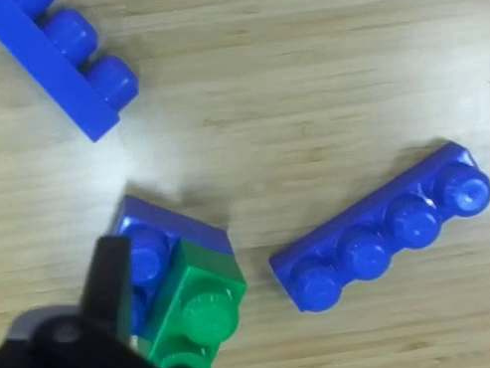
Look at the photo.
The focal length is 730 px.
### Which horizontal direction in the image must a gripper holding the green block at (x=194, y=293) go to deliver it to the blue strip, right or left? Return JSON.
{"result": "right"}

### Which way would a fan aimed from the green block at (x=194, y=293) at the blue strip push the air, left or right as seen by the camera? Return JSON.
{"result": "right"}

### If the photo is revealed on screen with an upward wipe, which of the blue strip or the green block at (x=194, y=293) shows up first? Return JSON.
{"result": "the green block"}

